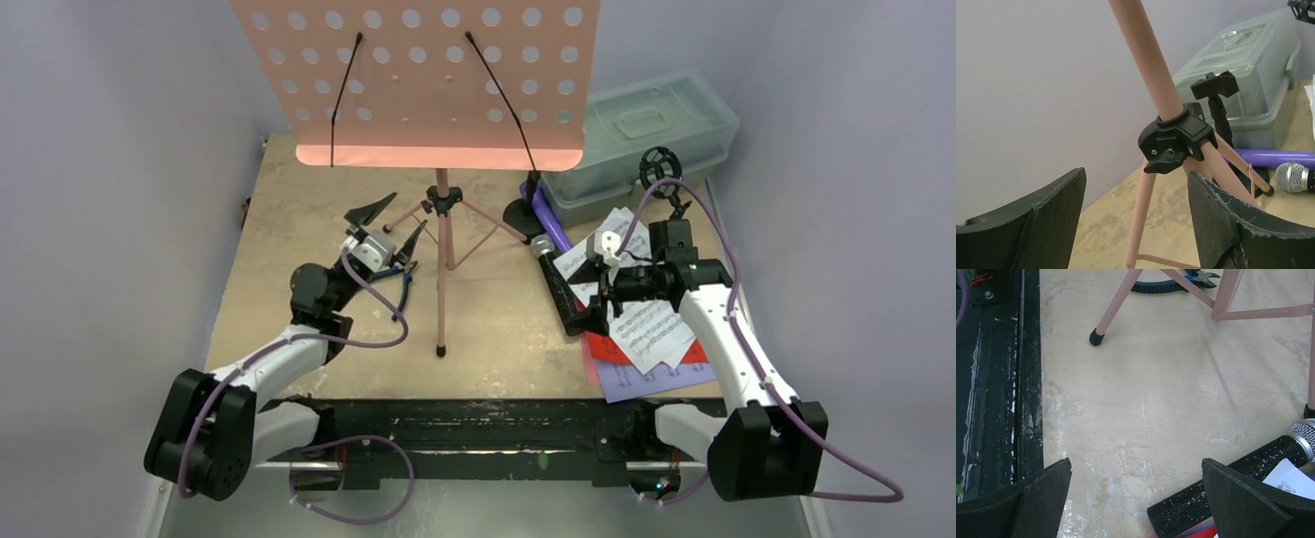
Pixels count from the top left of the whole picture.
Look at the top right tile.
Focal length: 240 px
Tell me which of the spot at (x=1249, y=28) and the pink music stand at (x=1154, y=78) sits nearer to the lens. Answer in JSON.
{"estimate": "pink music stand at (x=1154, y=78)"}
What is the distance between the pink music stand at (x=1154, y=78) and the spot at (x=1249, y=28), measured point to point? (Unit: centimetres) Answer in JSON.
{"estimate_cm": 55.4}
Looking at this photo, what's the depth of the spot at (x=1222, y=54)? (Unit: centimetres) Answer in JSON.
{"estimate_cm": 50.4}
